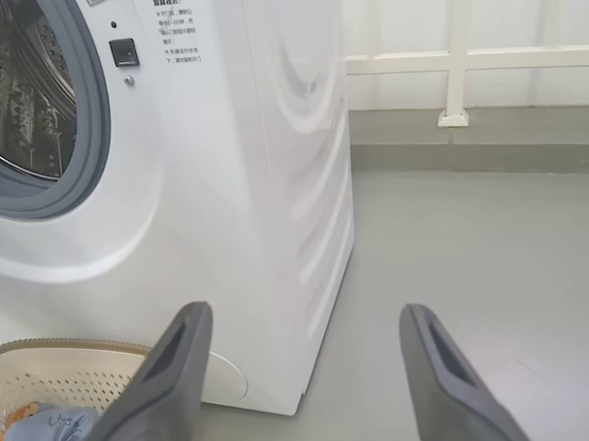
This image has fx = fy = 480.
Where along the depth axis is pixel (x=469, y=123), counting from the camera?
1255 millimeters
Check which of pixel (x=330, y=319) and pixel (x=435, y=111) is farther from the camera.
Pixel (x=435, y=111)
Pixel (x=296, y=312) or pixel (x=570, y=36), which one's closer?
Pixel (x=296, y=312)
